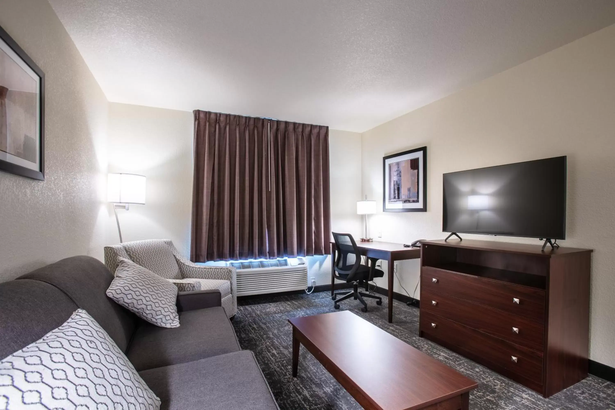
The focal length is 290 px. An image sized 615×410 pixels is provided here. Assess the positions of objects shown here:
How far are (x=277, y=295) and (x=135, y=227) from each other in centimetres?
200

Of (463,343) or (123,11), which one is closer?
(123,11)

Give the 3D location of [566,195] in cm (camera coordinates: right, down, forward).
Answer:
(198, -7, 218)

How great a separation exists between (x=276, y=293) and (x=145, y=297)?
8.02 ft

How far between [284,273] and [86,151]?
2.54 meters

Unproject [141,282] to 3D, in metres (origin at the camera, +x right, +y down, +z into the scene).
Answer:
(-1.04, 0.49, 1.78)

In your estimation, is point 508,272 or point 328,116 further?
point 328,116

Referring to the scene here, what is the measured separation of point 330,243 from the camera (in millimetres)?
4203

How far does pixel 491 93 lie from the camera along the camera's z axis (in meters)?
2.73

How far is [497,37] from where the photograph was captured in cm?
207

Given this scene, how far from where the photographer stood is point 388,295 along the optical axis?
349 centimetres

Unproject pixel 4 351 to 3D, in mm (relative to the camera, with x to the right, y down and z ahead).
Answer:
(-839, 406, 789)

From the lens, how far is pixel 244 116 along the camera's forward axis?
3.80 m

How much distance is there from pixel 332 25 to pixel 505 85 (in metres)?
1.77

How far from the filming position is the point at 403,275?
147 inches

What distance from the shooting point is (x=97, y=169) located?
112 inches

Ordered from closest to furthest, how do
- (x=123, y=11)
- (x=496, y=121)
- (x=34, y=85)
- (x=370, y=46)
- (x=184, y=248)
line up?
1. (x=34, y=85)
2. (x=123, y=11)
3. (x=370, y=46)
4. (x=496, y=121)
5. (x=184, y=248)

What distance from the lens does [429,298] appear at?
263 centimetres

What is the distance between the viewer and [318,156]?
419 cm

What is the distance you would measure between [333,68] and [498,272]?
88.3 inches

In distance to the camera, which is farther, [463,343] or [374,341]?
[463,343]

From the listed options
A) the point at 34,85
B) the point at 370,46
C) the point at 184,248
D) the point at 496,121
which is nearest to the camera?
the point at 34,85

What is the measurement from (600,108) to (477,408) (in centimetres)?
220
